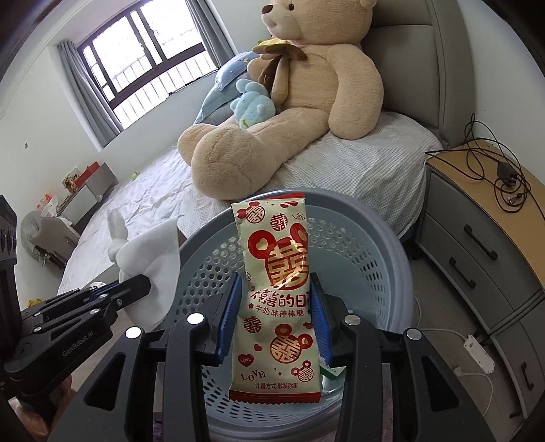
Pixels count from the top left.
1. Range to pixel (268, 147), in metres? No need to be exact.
0.49 metres
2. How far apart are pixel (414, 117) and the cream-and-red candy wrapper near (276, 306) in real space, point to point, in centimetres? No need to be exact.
77 centimetres
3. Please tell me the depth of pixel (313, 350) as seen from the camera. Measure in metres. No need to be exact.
0.09 metres
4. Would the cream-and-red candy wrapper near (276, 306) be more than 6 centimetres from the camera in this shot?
yes
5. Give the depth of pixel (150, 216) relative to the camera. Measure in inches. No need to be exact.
27 inches
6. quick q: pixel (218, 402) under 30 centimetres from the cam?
yes
